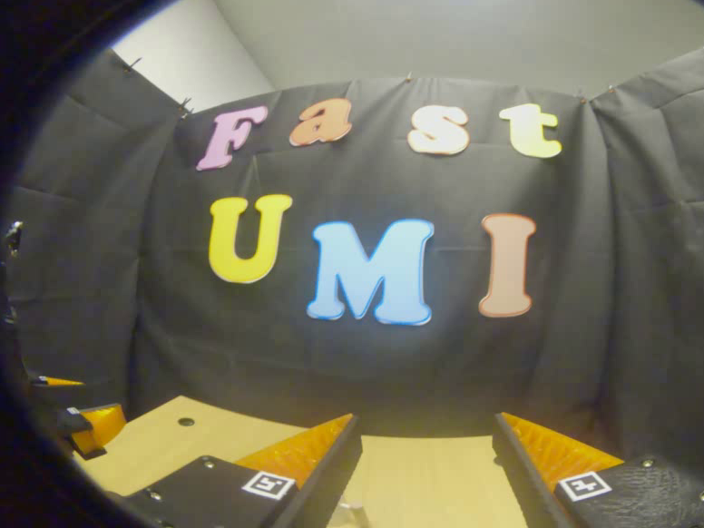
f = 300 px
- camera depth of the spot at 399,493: 38.4 cm
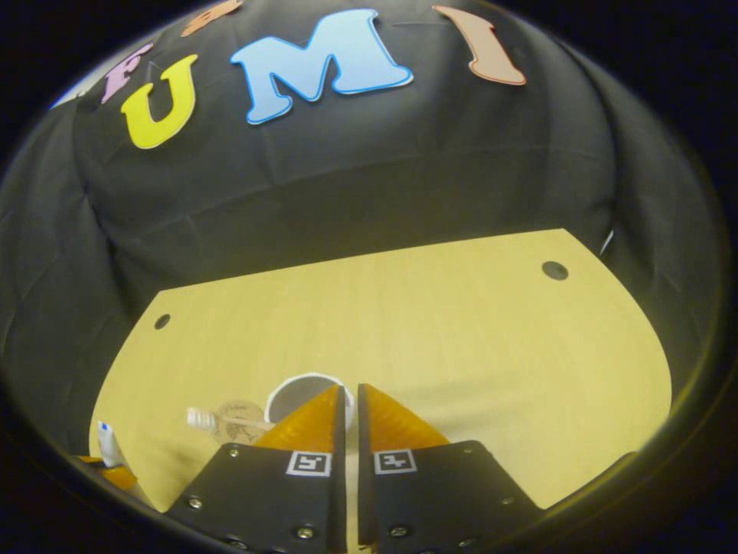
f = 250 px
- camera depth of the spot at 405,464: 6.1 cm
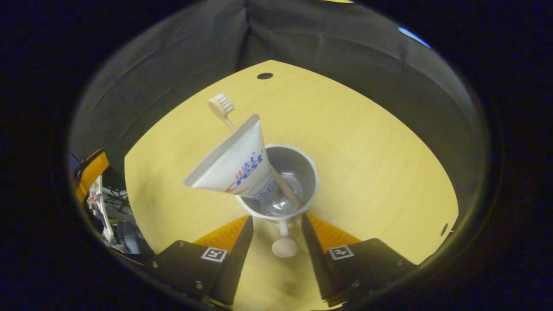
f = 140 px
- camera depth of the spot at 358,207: 20.6 cm
